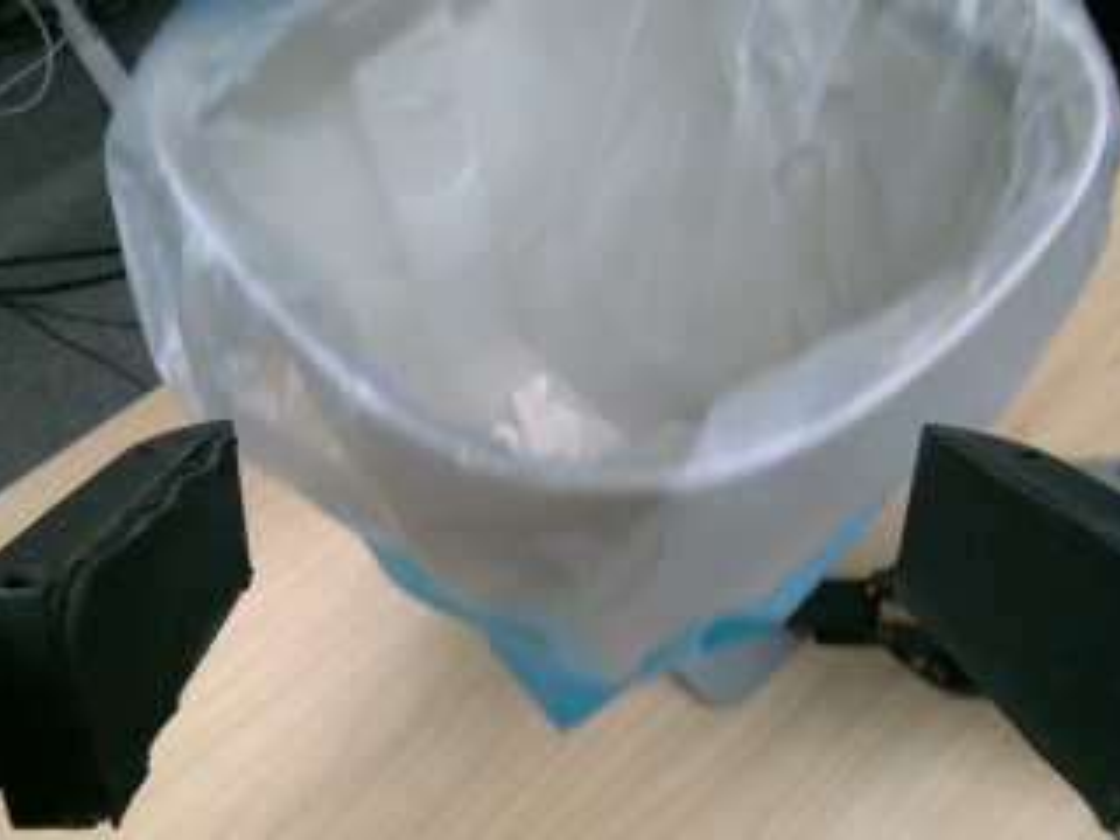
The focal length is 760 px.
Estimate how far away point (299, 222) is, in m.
0.25
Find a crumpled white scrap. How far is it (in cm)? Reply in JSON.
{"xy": [558, 421], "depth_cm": 38.7}
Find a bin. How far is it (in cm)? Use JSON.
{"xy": [600, 526], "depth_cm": 13.5}
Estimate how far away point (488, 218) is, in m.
0.32
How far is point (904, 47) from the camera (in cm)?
19.5
